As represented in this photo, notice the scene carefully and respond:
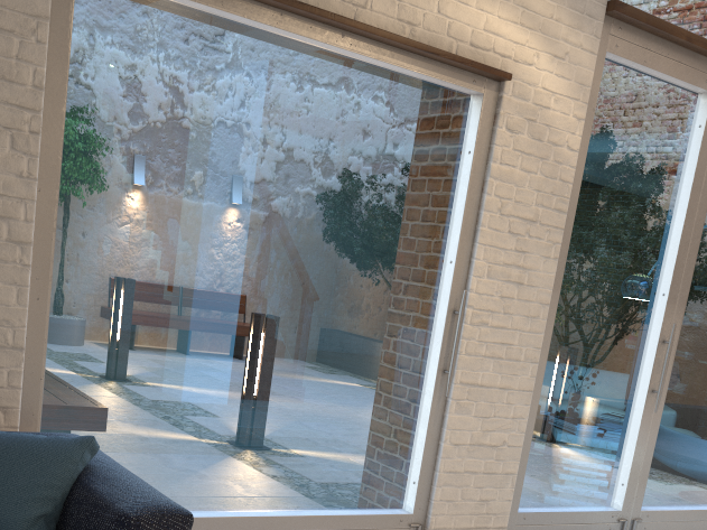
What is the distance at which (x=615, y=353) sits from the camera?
545 centimetres

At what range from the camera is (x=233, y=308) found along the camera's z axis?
417 cm

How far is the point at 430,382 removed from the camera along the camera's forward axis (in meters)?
4.72

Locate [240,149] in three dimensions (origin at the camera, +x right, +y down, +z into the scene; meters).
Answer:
(-0.45, -0.44, 4.14)

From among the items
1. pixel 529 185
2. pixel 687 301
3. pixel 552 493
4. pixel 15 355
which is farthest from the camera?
pixel 687 301

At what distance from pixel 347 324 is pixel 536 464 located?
4.87 ft

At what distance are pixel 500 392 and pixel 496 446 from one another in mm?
279

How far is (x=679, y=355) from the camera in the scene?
5747mm

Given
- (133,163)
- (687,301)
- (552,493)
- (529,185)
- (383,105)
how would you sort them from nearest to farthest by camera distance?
(133,163), (383,105), (529,185), (552,493), (687,301)

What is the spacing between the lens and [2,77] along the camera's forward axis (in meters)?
3.55

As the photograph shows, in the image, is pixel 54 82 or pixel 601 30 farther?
pixel 601 30

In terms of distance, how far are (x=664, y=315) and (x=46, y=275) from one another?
3.43 m

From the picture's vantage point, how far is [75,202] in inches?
149

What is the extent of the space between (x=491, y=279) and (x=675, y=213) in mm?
1422

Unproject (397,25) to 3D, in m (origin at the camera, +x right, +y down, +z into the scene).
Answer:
(0.18, -0.96, 4.38)

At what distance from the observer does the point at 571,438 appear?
5.33 metres

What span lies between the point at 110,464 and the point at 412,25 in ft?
7.69

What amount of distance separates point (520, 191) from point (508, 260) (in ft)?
1.06

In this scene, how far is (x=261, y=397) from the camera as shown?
426cm

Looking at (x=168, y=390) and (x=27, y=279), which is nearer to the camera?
(x=27, y=279)

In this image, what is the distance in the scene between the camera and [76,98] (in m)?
3.78

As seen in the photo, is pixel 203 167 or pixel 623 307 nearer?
pixel 203 167

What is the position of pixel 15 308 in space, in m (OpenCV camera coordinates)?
(-1.21, 0.16, 3.59)
